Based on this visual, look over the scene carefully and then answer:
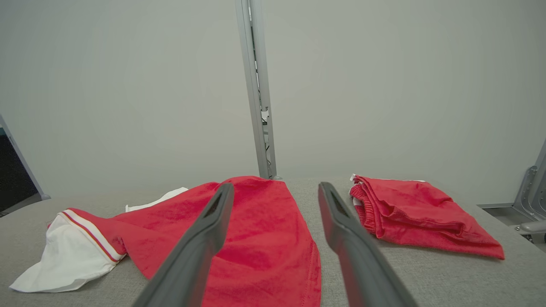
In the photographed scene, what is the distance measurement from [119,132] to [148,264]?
2.320 feet

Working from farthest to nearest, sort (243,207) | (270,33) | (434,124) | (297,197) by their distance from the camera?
(434,124) → (270,33) → (297,197) → (243,207)

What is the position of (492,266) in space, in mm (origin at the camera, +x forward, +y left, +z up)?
(235, -260, -114)

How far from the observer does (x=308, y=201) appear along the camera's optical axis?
38.7 cm

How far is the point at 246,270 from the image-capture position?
235mm

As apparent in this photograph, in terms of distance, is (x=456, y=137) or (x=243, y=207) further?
(x=456, y=137)

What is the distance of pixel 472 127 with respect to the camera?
2.285 feet

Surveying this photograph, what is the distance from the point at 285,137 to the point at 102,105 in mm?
658

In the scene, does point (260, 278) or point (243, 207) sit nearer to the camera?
point (260, 278)

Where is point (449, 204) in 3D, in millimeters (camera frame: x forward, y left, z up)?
(314, -270, -52)

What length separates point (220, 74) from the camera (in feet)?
2.22

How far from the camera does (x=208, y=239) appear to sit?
75mm

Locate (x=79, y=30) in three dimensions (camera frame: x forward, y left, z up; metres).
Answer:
(0.636, 0.615, 0.447)

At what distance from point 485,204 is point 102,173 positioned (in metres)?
1.54

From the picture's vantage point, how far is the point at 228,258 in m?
0.26

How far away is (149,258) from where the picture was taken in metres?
0.25

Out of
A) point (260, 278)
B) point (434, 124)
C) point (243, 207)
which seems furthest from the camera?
point (434, 124)

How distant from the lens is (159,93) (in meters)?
0.71

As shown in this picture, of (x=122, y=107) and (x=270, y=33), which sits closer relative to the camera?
(x=270, y=33)

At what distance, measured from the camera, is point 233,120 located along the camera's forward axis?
732mm

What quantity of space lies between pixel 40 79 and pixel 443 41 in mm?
1336

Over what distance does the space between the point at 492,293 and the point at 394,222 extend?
0.379 ft

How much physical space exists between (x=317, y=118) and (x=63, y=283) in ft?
2.31
